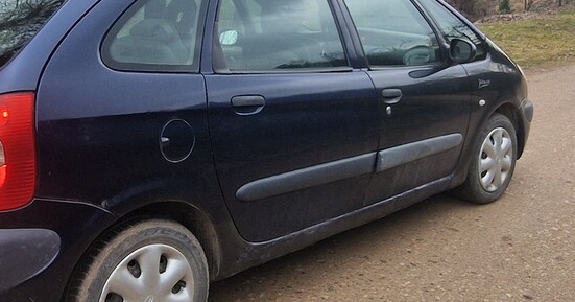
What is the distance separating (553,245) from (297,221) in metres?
1.70

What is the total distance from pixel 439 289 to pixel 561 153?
9.68ft

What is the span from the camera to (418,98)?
365 cm

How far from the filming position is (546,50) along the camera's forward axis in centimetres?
1263

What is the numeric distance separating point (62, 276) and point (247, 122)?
3.09ft

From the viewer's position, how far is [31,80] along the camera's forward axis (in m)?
2.17

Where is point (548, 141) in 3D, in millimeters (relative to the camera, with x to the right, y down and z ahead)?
(2338, -97, 6154)

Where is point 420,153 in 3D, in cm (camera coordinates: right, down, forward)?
(73, 1, 375)

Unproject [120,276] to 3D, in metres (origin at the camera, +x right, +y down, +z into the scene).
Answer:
(-0.61, 0.45, 2.43)

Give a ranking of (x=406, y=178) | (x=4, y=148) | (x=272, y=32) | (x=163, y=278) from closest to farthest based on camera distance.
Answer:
(x=4, y=148) → (x=163, y=278) → (x=272, y=32) → (x=406, y=178)

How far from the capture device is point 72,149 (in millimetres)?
2224

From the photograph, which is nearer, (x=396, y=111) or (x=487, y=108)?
(x=396, y=111)

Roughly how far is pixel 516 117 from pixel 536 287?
1621 mm

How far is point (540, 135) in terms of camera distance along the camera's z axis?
6373 millimetres

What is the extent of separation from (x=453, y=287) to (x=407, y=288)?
23cm

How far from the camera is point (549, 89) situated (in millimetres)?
8723

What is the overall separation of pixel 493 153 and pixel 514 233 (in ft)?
1.99

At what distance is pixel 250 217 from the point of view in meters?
2.90

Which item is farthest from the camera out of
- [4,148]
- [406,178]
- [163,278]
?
[406,178]

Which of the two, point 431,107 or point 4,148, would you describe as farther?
point 431,107

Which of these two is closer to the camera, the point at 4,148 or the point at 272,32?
the point at 4,148

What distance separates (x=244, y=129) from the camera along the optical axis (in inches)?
108

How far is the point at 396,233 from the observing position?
13.3 ft
